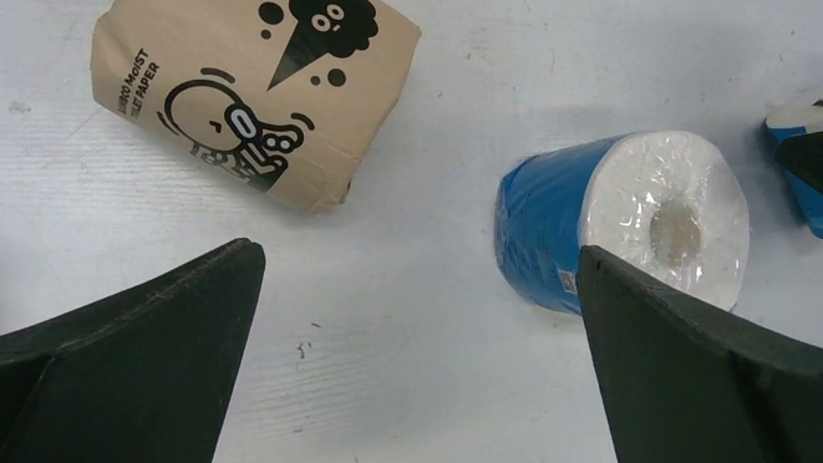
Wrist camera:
In this image, the depth of the blue roll at <621, 217> is roughly 265 mm.
The tan roll at <252, 75> lies ahead of the gripper tips, along the gripper axis, by 91 mm.
The side of the gripper that the tan roll at <252, 75> is on is the left.
The blue roll at <621, 217> is positioned to the gripper's right.
